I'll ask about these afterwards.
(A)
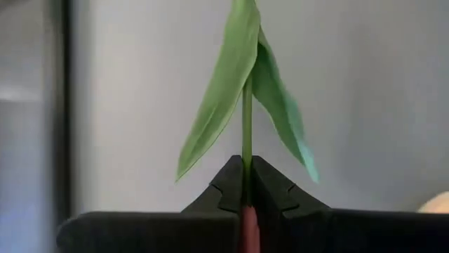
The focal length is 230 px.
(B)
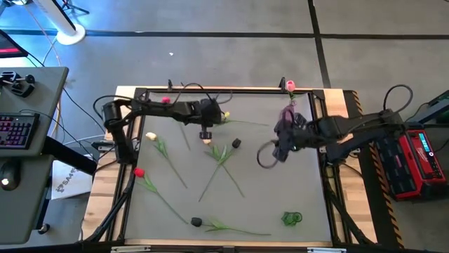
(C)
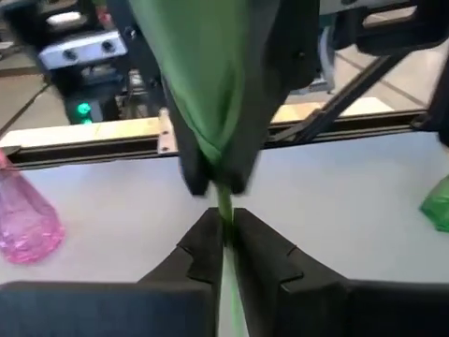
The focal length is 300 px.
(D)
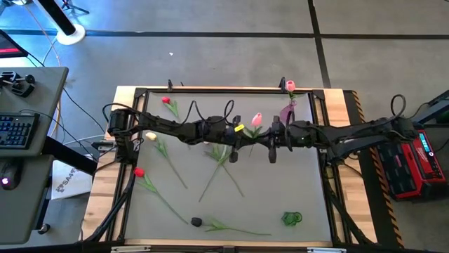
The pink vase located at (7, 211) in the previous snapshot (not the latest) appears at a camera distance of 29.0 centimeters.
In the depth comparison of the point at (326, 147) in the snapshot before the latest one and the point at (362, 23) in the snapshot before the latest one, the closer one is the point at (362, 23) in the snapshot before the latest one.
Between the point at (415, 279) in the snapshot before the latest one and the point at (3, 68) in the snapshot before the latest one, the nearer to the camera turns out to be the point at (415, 279) in the snapshot before the latest one.
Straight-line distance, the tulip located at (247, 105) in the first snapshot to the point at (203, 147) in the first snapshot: 2.6 centimeters.
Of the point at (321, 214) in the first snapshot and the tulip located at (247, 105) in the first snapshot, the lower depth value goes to the point at (321, 214) in the first snapshot.
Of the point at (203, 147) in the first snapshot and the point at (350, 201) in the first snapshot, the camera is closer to the point at (203, 147) in the first snapshot.
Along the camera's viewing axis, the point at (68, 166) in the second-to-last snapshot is 44.7 centimeters out.
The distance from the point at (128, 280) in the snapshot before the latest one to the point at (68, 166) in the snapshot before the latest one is 23.9 centimeters.
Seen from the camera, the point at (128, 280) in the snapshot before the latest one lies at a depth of 29.5 centimeters.
